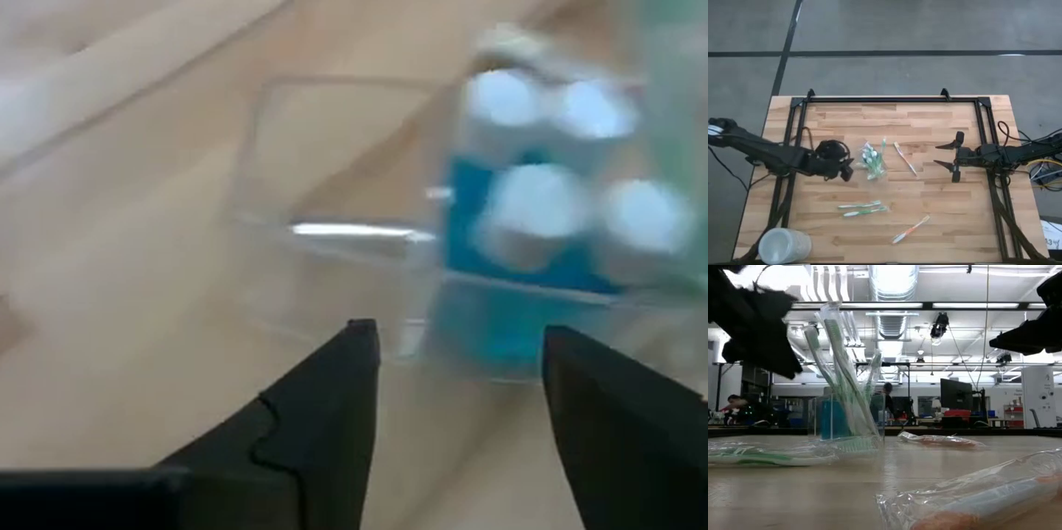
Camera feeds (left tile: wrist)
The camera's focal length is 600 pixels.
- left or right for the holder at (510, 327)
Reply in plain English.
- Right, that's it.
